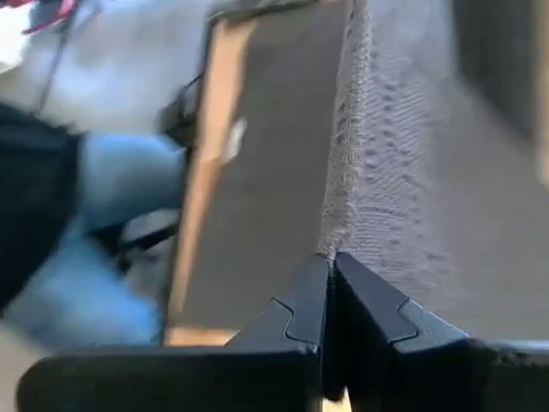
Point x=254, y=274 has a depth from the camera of 40.3 cm.
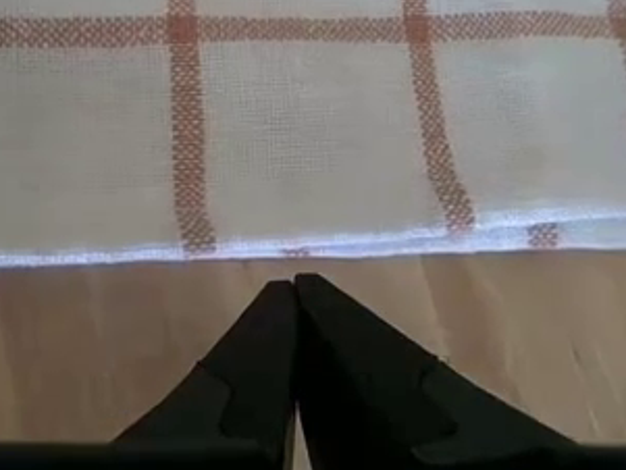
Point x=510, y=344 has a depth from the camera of 15.7 cm.
